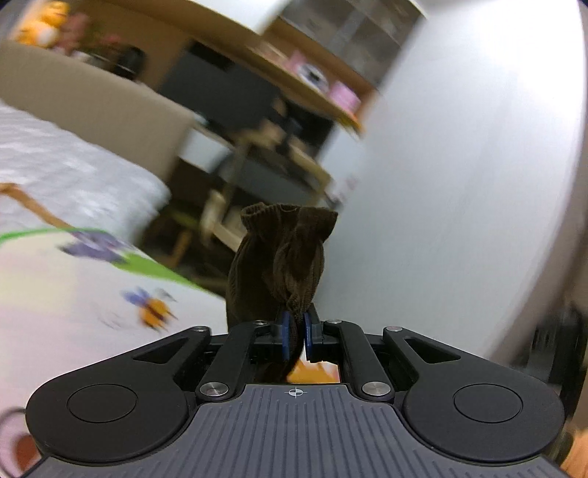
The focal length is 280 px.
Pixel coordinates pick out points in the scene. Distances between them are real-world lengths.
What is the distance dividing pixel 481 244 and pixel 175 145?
4.143 ft

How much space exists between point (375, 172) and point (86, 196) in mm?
1276

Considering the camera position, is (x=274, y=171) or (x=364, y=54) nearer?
(x=274, y=171)

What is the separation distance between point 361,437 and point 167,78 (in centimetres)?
184.4

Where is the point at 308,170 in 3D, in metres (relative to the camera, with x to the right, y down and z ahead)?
(0.049, -0.279, 1.018)

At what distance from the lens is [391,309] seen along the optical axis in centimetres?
97.0

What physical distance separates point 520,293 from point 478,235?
0.25 metres

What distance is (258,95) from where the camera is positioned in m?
1.48

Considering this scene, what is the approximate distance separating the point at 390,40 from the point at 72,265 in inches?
88.71

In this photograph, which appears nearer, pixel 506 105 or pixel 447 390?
pixel 447 390

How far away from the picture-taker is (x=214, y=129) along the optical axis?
1429mm

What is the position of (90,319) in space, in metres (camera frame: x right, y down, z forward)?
(-0.228, 0.084, 0.234)

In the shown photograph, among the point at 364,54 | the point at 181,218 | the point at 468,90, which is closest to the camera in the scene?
the point at 468,90

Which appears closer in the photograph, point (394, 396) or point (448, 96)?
point (394, 396)

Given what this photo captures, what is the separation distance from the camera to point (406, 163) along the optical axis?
118.0 cm

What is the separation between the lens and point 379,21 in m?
1.49

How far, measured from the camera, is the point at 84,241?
0.34 m

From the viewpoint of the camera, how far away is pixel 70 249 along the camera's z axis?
29.8 centimetres

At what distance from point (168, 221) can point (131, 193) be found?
0.72 m

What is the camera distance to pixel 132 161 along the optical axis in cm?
101.9

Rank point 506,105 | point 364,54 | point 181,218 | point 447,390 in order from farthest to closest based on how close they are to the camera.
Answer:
point 364,54 > point 181,218 > point 506,105 > point 447,390

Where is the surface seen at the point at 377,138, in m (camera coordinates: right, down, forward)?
(0.469, -0.602, 1.435)

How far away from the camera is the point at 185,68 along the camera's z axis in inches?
52.60
